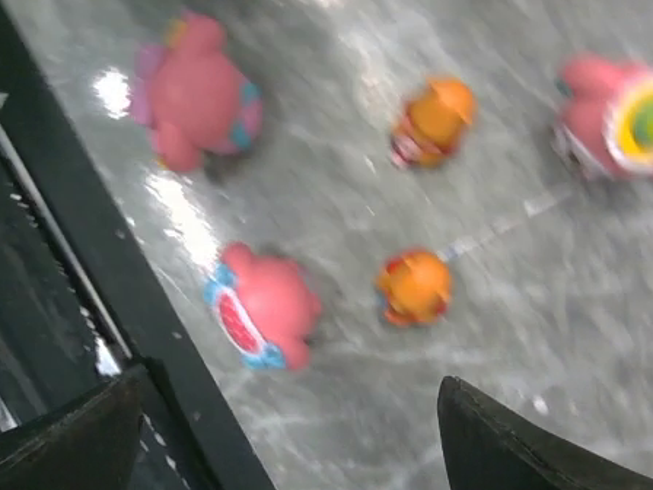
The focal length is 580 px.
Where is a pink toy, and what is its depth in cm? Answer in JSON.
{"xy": [198, 104], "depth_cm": 21.8}
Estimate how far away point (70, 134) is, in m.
0.277
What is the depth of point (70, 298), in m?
0.283
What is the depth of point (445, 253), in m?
0.268
